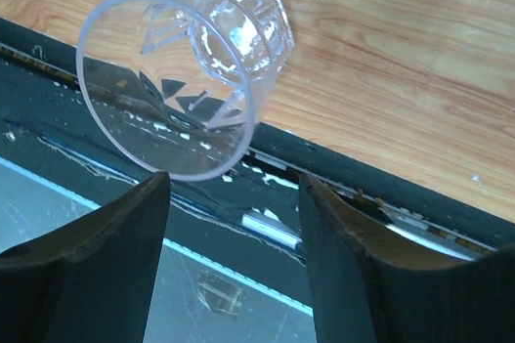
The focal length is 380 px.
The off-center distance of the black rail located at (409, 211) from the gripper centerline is 11 centimeters to the right.
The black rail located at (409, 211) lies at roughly 25 centimeters from the camera.
